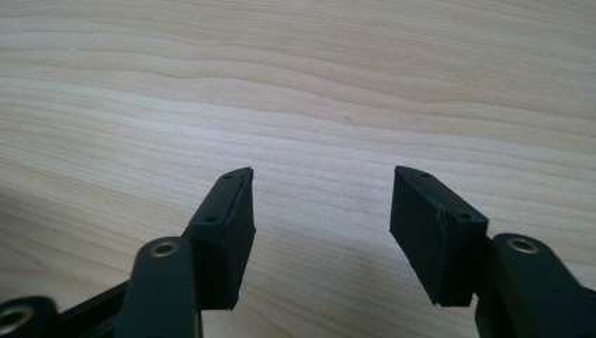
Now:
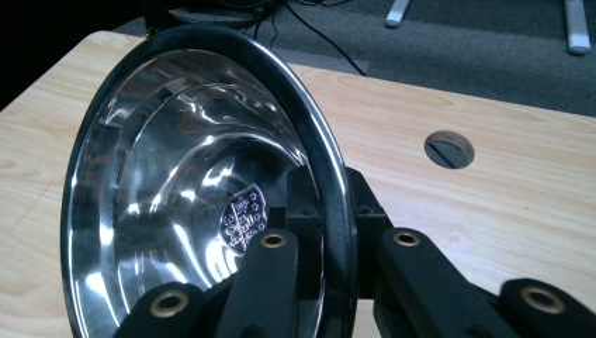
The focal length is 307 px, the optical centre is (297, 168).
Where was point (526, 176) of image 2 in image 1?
out of view
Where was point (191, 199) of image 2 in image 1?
out of view
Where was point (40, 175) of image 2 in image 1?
out of view
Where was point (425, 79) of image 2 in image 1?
out of view
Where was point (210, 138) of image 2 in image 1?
out of view
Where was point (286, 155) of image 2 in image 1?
out of view
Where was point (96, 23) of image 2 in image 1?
out of view
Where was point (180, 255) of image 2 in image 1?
out of view
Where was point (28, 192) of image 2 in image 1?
out of view
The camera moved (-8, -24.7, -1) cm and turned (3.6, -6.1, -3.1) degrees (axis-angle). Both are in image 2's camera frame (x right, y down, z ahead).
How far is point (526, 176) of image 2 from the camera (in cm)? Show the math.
In image 1: out of view, so can't triangulate
Depth ≈ 29.5 cm
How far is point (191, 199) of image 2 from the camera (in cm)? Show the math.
In image 1: out of view, so can't triangulate
Depth ≈ 17.3 cm
